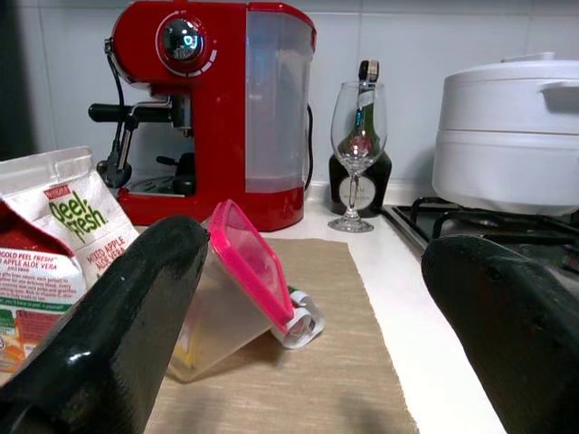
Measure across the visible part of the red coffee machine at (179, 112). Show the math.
Actual span ≈ 30.6 cm
Opposite edges: (90, 108), (305, 118)
Span in pixels = √((305 - 90)² + (118 - 108)²) = 215 px
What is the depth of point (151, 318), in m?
0.069
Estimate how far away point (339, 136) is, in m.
0.511
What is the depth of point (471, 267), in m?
0.081
